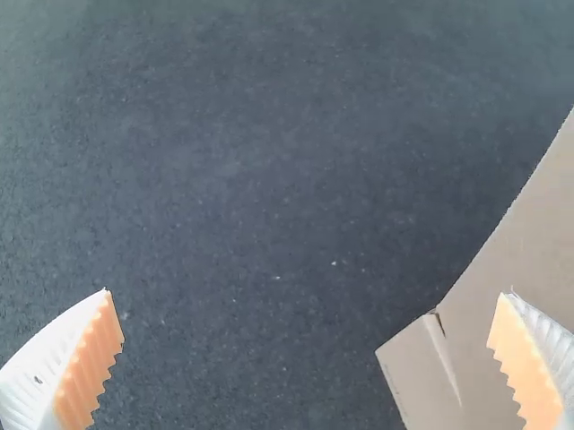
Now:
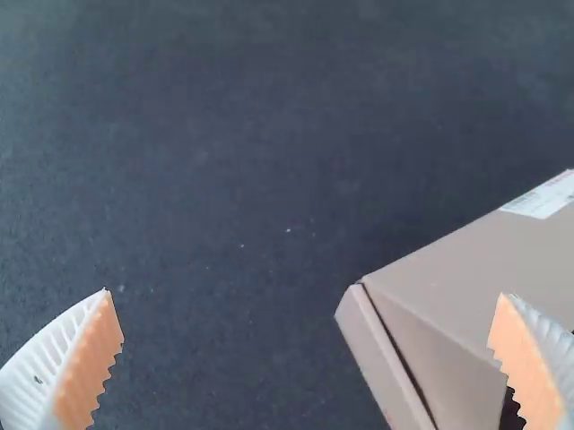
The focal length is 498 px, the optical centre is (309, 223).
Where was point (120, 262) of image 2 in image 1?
[125, 285]
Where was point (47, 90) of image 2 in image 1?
[53, 75]
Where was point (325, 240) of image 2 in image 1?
[375, 277]
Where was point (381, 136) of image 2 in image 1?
[437, 164]
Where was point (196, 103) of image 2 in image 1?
[228, 106]
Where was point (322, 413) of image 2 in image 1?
out of view
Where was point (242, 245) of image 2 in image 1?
[277, 277]
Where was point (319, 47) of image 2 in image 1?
[368, 61]
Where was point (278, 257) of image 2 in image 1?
[320, 294]
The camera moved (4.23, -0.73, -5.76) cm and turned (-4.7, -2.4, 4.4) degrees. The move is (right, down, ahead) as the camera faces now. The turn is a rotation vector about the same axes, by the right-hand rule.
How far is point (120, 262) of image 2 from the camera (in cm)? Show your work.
Same point in image 1: (125, 285)
Lens distortion: too large to triangulate
Estimated depth ≈ 33.9 cm
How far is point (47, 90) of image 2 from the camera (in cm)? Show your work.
Same point in image 1: (53, 75)
Lens distortion: too large to triangulate
Estimated depth ≈ 39.2 cm
